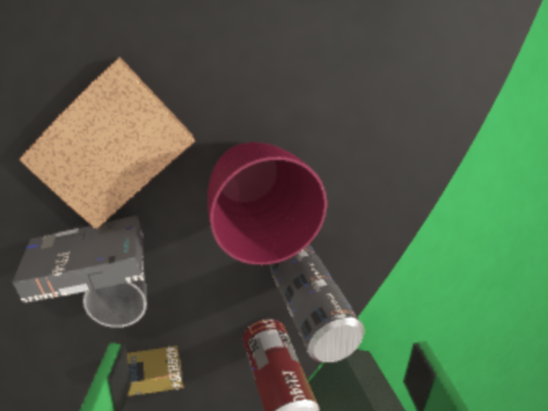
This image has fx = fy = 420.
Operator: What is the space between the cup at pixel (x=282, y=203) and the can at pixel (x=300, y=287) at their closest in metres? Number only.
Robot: 0.05
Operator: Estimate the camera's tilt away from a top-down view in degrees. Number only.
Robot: 31
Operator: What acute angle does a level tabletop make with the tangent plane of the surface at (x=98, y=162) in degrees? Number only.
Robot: 0
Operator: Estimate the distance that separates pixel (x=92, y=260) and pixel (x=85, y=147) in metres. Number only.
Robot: 0.09
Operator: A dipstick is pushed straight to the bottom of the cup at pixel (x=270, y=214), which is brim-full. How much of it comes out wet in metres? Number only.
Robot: 0.08
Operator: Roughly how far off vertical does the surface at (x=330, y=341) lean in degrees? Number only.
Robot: 89
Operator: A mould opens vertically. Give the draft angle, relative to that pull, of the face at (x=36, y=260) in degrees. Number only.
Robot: 0
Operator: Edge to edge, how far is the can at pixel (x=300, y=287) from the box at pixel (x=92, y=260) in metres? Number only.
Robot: 0.14
